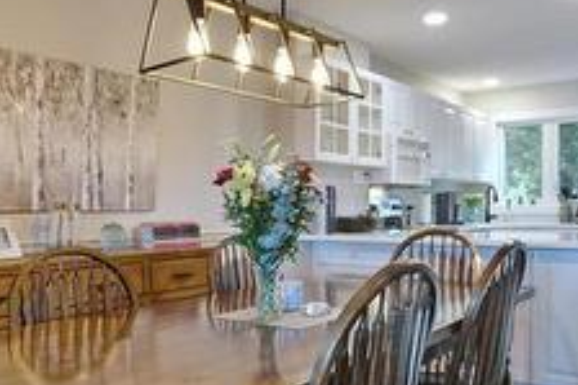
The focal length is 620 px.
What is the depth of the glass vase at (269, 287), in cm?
196.4
